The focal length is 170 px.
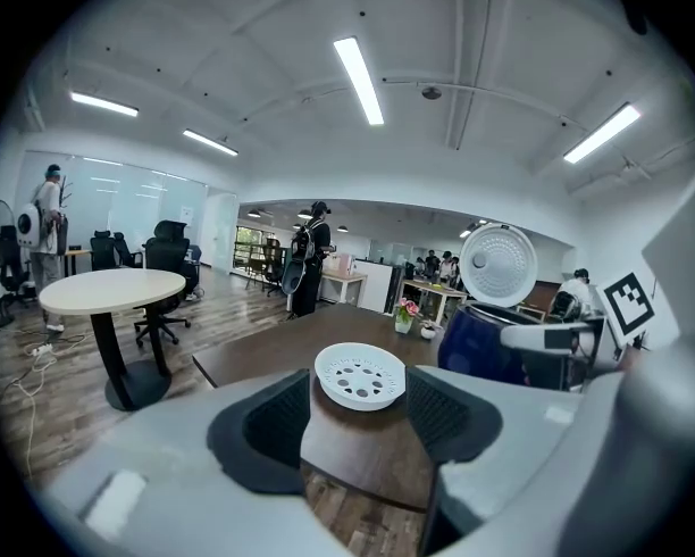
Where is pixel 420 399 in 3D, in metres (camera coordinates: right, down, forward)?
(0.035, 0.059, 0.069)

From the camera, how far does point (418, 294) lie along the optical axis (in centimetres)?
419.4

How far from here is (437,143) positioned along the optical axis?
8.013 feet

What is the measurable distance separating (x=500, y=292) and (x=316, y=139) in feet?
14.411

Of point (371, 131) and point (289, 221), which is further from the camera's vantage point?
point (289, 221)

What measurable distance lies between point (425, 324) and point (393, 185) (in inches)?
114.95

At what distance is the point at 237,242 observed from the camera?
15.471ft

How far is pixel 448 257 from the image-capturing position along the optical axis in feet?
10.948

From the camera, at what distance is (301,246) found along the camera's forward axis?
2065mm

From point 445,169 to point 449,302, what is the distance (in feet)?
9.447

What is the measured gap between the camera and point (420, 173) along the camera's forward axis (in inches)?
103.96

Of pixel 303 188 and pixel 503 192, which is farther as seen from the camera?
pixel 303 188

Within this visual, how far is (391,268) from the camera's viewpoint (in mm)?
2890

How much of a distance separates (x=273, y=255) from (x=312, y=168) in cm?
206.6

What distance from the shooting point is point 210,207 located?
4.098 meters

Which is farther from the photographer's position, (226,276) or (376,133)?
(226,276)

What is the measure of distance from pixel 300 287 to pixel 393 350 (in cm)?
184.2

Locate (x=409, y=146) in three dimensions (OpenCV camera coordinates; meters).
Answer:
(1.121, -2.484, 2.630)

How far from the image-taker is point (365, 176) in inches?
118.16

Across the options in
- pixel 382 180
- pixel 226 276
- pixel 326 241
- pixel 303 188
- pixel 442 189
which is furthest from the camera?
pixel 226 276

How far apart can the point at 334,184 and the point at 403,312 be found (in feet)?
10.902

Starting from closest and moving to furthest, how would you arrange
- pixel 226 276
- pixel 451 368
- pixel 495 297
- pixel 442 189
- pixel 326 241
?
1. pixel 451 368
2. pixel 495 297
3. pixel 326 241
4. pixel 442 189
5. pixel 226 276

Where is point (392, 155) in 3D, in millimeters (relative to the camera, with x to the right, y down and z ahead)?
(817, -2329, 2769)
